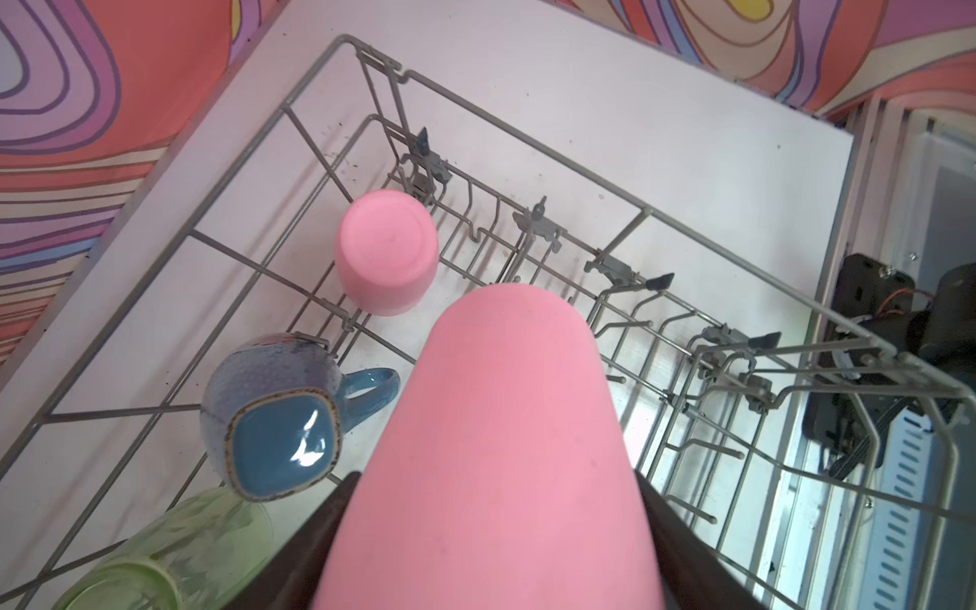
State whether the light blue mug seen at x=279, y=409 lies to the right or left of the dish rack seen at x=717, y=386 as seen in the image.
left
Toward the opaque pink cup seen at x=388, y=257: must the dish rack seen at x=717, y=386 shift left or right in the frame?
left
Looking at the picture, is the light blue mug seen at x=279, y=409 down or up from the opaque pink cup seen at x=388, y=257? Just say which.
down
